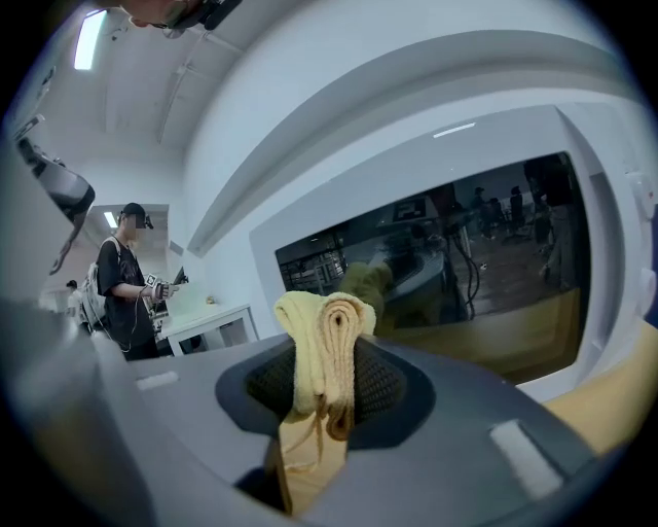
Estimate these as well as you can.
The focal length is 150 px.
<question>Would you say point (272, 184) lies more than 320 mm from where the camera is? Write 1 for yes and 0 for no.</question>
<answer>1</answer>
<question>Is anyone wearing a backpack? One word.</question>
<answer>Yes</answer>
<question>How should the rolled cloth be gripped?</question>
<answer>Gently, keeping the roll together.</answer>
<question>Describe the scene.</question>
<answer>Yellow and tan folded cloths are held up close in front of a white surface with a large, dark, reflective panel. To the left, a person in a black cap and dark clothes stands near a white table, holding a device. The room has pale walls and bright ceiling lights.</answer>
<question>From the viewpoint of this shot, is the cloth at (325, 327) under 46 mm away? Write 1 for yes and 0 for no.</question>
<answer>0</answer>
<question>So how far away from us is point (402, 278) in this picture?</question>
<answer>105 mm</answer>
